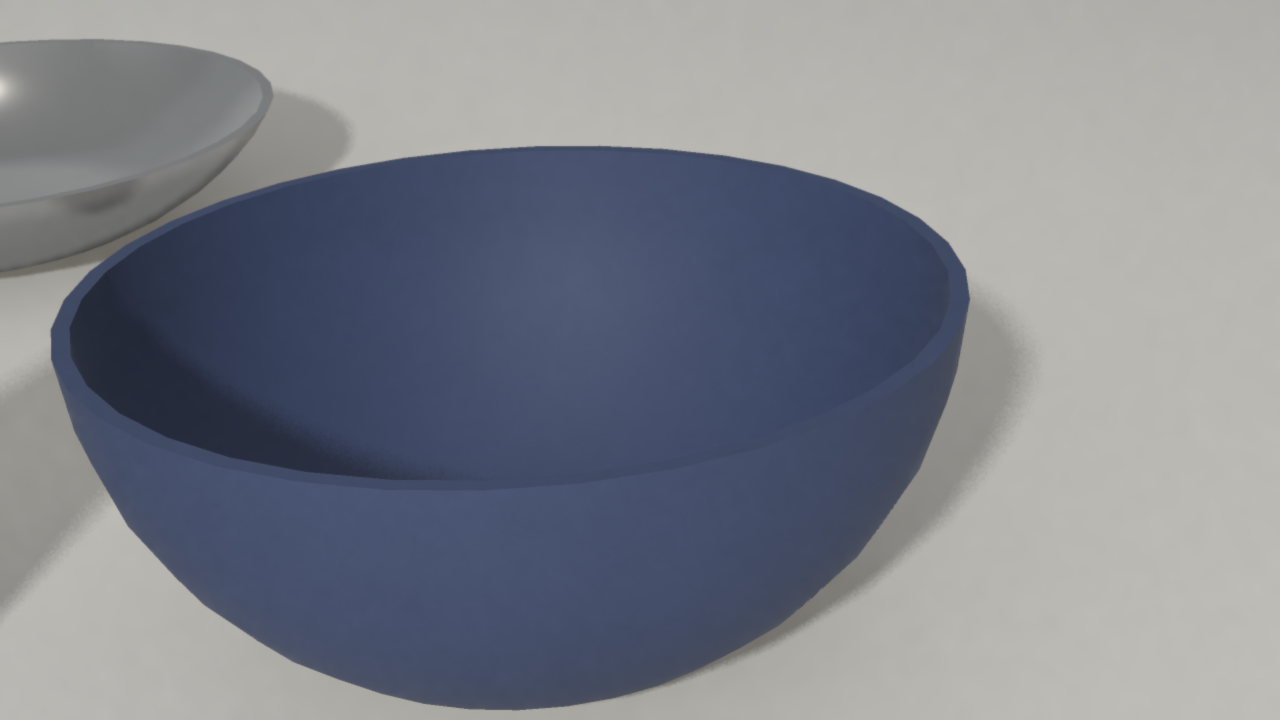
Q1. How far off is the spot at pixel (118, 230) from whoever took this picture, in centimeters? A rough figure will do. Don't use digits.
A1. fifty-three centimetres

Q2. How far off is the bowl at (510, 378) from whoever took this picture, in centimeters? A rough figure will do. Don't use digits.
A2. forty-two centimetres

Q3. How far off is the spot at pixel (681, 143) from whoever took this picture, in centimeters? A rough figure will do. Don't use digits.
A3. sixty-two centimetres

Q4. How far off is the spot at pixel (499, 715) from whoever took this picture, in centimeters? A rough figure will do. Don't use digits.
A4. thirty-four centimetres

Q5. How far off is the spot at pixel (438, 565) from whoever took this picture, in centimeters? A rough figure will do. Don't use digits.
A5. twenty-nine centimetres

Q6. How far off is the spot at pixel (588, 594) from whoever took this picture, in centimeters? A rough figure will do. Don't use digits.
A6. thirty centimetres

